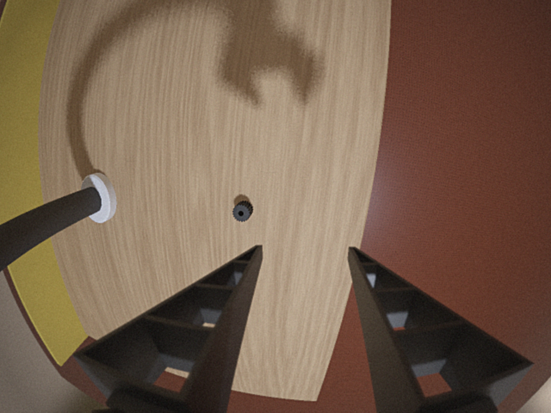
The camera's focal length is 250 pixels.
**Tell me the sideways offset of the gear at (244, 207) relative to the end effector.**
0.082 metres to the left

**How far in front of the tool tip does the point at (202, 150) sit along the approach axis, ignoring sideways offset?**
0.209 metres

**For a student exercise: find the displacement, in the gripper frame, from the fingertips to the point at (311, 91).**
0.006 metres to the right; 0.115 metres up; 0.207 metres forward

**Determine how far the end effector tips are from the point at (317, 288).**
0.267 metres

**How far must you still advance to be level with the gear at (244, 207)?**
0.185 metres

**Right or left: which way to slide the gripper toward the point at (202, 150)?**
left

